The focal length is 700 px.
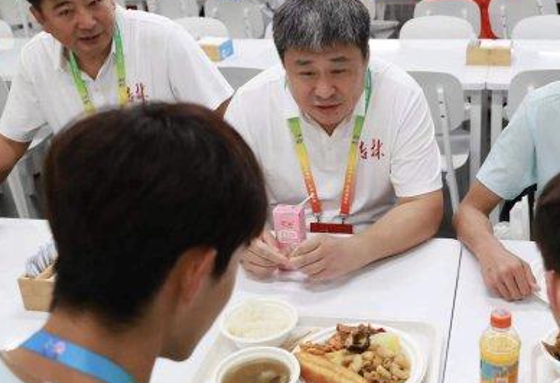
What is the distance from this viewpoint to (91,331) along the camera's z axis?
2.79ft

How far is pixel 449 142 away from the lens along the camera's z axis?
3.04 meters

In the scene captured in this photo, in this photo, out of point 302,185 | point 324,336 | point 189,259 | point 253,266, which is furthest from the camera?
point 302,185

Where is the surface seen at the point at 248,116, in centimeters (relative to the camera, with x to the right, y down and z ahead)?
(-9, -22, 205)

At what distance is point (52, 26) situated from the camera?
2.28 m

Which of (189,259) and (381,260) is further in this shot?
(381,260)

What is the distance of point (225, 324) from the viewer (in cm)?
152

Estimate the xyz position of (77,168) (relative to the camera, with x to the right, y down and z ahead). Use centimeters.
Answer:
(-23, -3, 79)

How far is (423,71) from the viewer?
293 cm

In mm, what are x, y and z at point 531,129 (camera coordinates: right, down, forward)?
(677, -167, 1853)

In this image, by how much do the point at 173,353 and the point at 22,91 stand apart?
1796mm

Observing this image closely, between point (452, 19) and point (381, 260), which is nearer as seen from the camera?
point (381, 260)

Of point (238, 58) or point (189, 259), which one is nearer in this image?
point (189, 259)

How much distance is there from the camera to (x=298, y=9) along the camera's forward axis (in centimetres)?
178

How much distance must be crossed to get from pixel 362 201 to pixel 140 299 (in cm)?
130

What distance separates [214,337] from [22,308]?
0.50m

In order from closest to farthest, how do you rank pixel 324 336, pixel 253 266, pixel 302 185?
pixel 324 336 < pixel 253 266 < pixel 302 185

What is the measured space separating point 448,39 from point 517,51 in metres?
0.43

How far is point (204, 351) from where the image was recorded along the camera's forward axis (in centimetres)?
148

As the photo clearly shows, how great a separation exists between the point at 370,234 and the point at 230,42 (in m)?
2.36

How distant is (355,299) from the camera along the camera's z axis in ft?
5.33

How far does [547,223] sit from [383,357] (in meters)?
0.60

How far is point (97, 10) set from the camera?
2287 mm
